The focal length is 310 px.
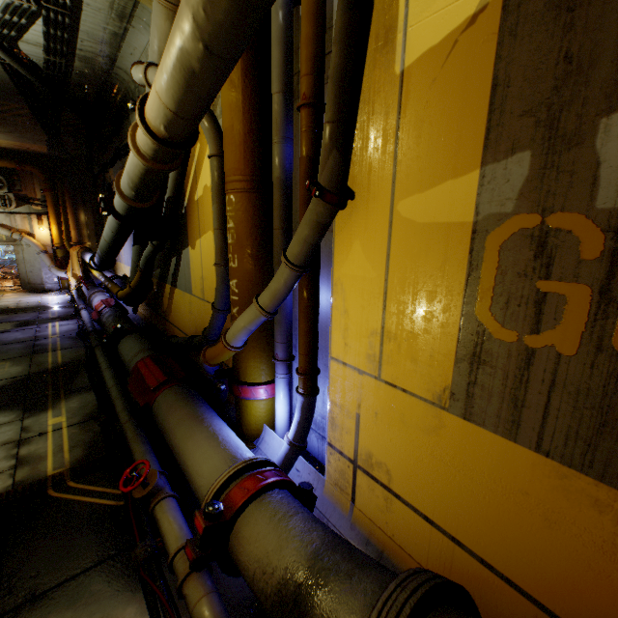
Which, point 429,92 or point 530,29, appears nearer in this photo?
point 530,29

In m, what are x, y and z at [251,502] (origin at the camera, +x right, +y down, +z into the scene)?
(-0.54, 1.82, 2.91)

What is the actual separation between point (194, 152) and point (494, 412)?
5844 millimetres

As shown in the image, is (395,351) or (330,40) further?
(330,40)

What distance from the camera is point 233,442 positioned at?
12.4 ft

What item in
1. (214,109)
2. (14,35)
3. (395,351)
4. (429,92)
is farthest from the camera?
(14,35)

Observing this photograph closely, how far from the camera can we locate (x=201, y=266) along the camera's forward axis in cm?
596

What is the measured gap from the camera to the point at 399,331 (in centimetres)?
260

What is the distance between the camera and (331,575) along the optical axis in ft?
6.83

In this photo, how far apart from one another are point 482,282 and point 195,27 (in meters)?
2.67

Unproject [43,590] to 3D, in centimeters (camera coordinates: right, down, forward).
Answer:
(-246, 262, 287)

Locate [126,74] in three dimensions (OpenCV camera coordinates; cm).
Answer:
(-458, -586, 773)

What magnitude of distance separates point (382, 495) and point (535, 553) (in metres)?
1.27

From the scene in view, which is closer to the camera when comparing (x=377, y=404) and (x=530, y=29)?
(x=530, y=29)

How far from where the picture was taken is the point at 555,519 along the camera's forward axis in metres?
1.89

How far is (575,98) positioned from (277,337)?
349cm

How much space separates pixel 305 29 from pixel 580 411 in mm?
3874

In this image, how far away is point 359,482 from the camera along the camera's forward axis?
3.24 m

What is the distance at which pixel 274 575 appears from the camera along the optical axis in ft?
7.59

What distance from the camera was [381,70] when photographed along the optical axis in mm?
2396

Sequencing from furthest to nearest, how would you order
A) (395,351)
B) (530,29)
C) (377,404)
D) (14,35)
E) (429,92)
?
1. (14,35)
2. (377,404)
3. (395,351)
4. (429,92)
5. (530,29)

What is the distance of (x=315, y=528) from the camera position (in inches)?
100

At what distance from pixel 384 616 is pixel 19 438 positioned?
238 inches
